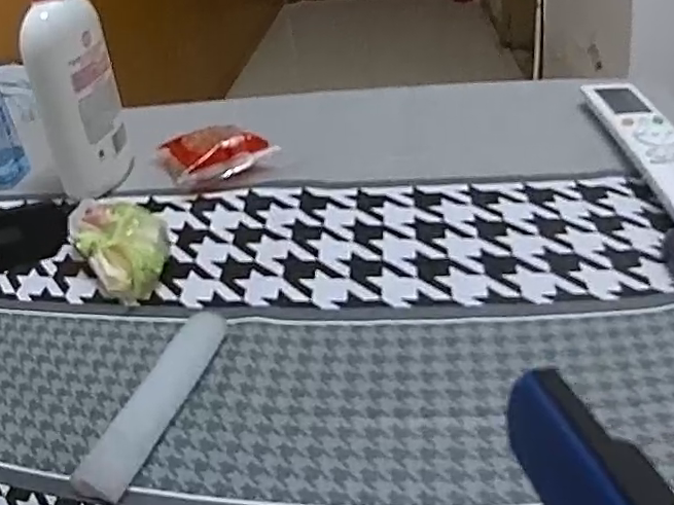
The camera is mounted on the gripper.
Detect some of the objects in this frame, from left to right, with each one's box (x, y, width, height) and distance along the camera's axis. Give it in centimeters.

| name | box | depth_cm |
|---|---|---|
| green plastic wrapper | [70, 202, 99, 102] | 34.7 |
| white cylindrical tube | [70, 313, 155, 191] | 23.1 |
| red snack packet | [157, 125, 123, 64] | 43.1 |

